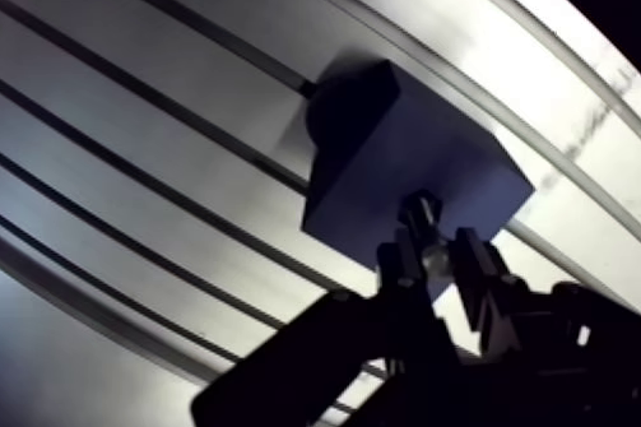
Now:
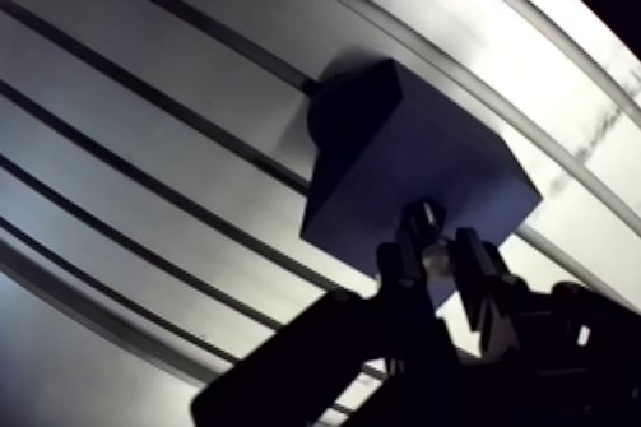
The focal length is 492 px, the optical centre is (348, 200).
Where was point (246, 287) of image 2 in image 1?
[246, 285]
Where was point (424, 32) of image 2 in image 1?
[417, 34]
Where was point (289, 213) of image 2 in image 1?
[289, 212]
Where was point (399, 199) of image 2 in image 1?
[392, 194]
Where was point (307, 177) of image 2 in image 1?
[306, 177]
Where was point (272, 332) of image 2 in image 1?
[272, 330]
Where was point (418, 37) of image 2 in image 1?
[411, 39]
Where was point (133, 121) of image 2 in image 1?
[133, 122]
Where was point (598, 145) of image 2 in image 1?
[587, 143]
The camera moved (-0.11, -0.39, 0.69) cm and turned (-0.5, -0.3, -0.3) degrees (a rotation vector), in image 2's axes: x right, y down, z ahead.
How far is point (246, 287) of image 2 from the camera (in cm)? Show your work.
Same point in image 1: (246, 285)
Lens distortion: small
Corrected for the turn = (246, 285) rotated by (0.5, 0.3, 0.3) degrees = (248, 280)
Parallax in y = 280 - 287 = -7 px, too small to triangulate
Depth by eye ~ 30.6 cm
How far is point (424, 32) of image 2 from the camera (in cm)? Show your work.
Same point in image 1: (417, 34)
Lens distortion: too large to triangulate
Depth by eye ~ 23.1 cm
